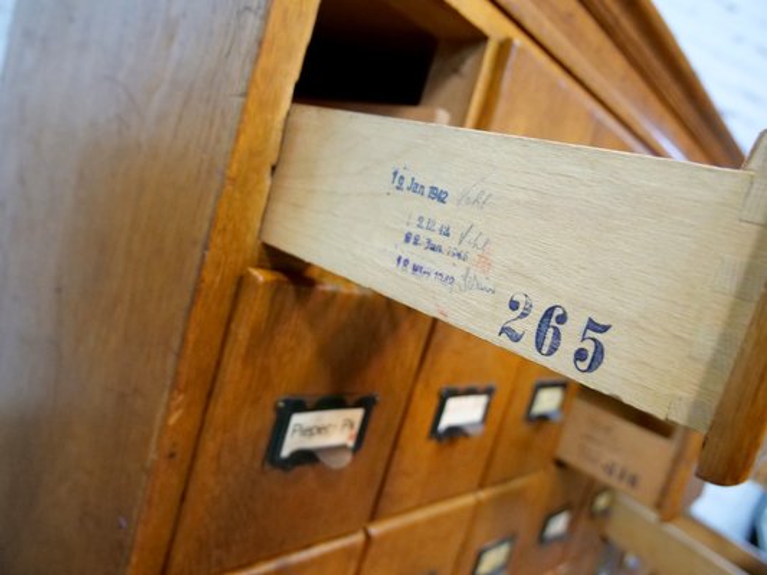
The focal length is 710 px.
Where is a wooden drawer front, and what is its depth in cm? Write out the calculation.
Pixel: (419, 433)
Edges: (410, 508), (481, 341)
Size in pixels = √((481 − 410)² + (508 − 341)²) = 181 px
Actual size ≈ 13.0 cm
Distance from the camera = focal length × actual size / size in pixels = 710 × 13.0 / 181 = 51.0 cm
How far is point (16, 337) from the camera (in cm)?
44.9
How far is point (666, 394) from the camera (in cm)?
24.5
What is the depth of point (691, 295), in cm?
24.3
